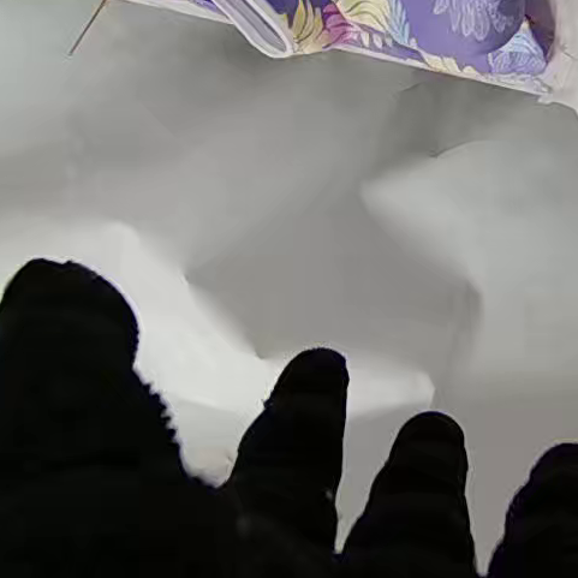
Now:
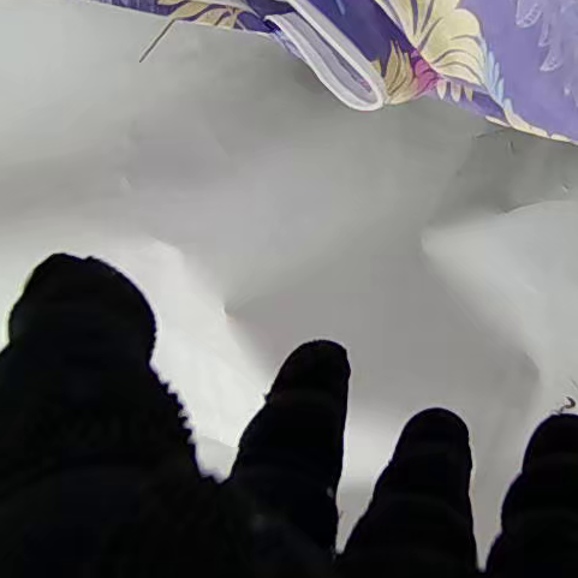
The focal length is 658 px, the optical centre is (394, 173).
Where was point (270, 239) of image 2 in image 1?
[220, 207]
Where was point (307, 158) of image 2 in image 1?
[245, 128]
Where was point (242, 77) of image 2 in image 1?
[174, 57]
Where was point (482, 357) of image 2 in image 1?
[428, 291]
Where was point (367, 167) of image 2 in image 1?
[303, 131]
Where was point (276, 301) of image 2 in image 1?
[235, 264]
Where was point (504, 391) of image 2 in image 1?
[452, 317]
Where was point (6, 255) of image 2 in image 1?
out of view
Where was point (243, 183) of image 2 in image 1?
[187, 158]
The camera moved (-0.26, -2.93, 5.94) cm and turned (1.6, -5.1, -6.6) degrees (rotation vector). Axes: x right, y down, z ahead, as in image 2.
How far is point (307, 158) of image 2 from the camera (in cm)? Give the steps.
In image 1: (245, 128)
Lens distortion: small
With the camera's turn undone = (245, 128) rotated by (-1.6, 5.1, 6.6) degrees = (311, 134)
Parallax in y = 134 - 158 = -24 px
Pixels from centre = 134 - 173 = -39 px
Depth = (focal length * move down - pixels from centre * move ahead) / parallax = (658 * (-2.93) - (-39) * 5.94) / (-24) = (-1927.94 - (-231.66)) / (-24) = -1696.28 / (-24) = 70.7 cm
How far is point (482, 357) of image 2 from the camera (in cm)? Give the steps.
In image 1: (428, 291)
Lens distortion: small
With the camera's turn undone = (428, 291) rotated by (-1.6, 5.1, 6.6) degrees = (472, 318)
Parallax in y = 318 - 357 = -39 px
Pixels from centre = 318 - 173 = 145 px
Depth = (focal length * move down - pixels from centre * move ahead) / parallax = (658 * (-2.93) - 145 * 5.94) / (-39) = (-1927.94 - 861.3) / (-39) = -2789.24 / (-39) = 71.5 cm
